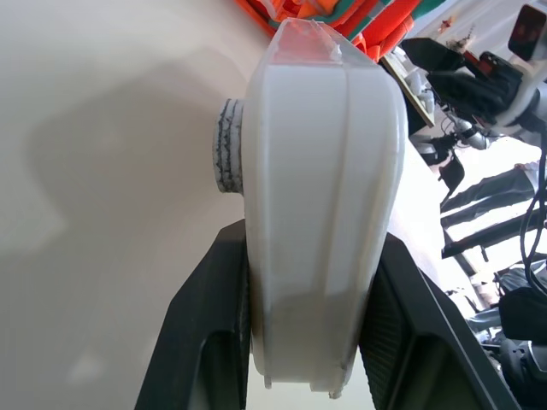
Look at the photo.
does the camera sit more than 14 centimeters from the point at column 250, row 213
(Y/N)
N
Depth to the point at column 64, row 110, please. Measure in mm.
147 millimeters
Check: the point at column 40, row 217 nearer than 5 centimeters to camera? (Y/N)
N
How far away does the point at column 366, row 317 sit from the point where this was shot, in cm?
7.0 centimeters
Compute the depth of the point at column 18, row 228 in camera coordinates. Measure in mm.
111 millimeters
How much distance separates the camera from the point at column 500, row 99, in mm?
314 millimeters
